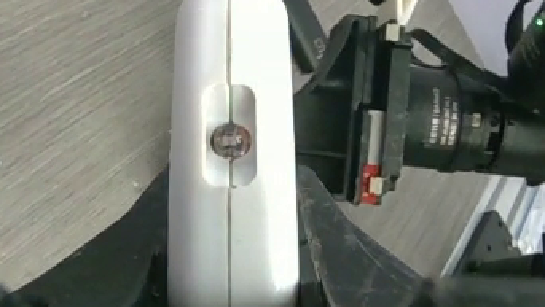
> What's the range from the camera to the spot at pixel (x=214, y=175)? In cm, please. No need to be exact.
9 centimetres
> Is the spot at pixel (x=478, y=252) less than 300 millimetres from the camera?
no
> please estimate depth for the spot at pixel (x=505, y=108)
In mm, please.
368 millimetres
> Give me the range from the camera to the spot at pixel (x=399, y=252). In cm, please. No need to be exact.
55 centimetres
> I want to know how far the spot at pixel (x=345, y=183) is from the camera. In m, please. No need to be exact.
0.37 metres
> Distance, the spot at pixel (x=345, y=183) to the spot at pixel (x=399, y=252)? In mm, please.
205 millimetres
